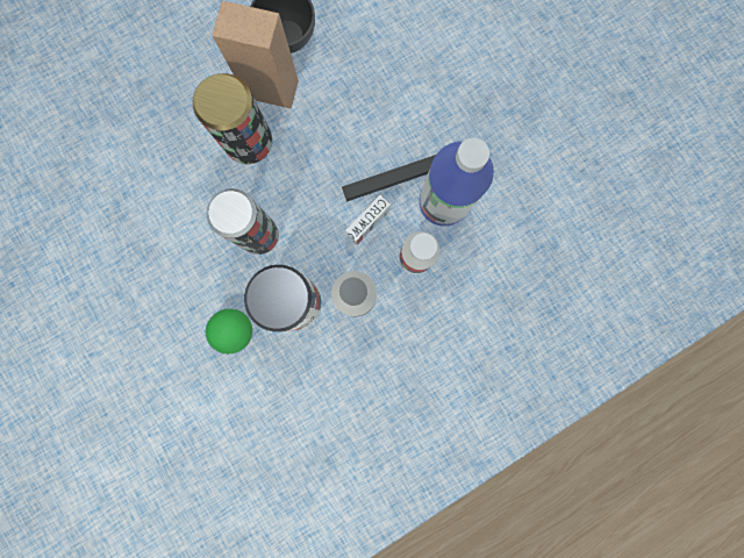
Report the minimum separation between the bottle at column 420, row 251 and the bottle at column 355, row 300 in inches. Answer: 1.8
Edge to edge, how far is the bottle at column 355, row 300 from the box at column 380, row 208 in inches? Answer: 1.7
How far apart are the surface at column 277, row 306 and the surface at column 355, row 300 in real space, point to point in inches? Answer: 3.3
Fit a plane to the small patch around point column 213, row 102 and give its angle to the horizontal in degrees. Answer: 0
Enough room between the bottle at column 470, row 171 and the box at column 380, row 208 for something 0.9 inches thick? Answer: Yes.
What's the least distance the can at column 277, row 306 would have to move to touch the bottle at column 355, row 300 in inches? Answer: 0.8
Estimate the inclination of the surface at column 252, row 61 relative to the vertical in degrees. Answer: 0
